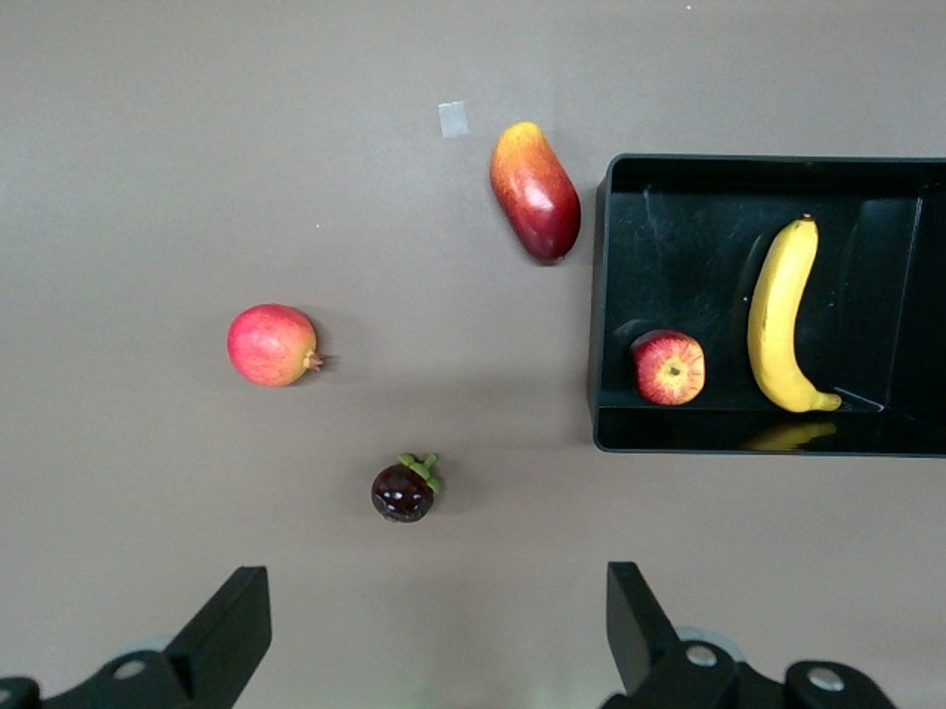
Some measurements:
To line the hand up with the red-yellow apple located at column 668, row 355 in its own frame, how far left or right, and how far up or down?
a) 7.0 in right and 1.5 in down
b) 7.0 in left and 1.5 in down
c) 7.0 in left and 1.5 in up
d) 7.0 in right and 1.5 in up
d
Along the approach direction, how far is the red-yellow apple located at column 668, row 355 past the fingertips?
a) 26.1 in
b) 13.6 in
b
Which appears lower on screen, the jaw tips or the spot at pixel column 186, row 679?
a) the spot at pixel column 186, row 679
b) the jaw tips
a
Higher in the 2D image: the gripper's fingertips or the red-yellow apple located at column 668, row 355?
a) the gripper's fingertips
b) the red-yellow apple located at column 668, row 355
b
